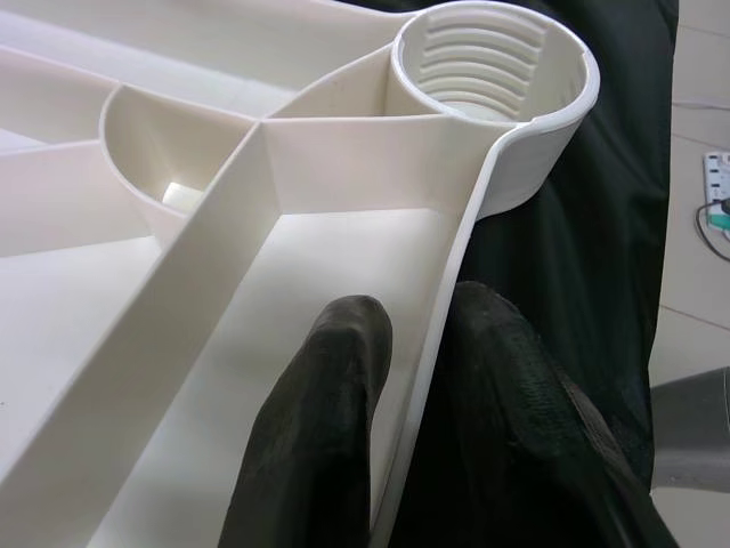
how about the ribbed corner socket at 499,69, is it farther than 20 cm from the camera
(yes/no)
Answer:
no
Determine whether pixel 266,281 is positioned at a distance of less than 30 cm from the camera. (yes/no)
Answer:
yes
From this vantage point, how far off is pixel 569,82? Round it.
Answer:
approx. 14 cm
